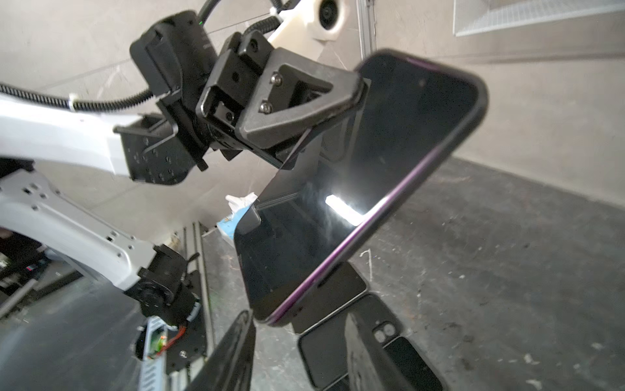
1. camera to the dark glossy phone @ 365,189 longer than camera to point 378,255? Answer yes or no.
no
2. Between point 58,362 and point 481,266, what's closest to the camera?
point 481,266
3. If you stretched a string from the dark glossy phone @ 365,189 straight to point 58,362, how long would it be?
70.7 centimetres
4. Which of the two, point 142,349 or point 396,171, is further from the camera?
point 142,349
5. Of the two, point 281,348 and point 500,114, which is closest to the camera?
point 281,348
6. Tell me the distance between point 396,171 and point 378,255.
37.9 centimetres
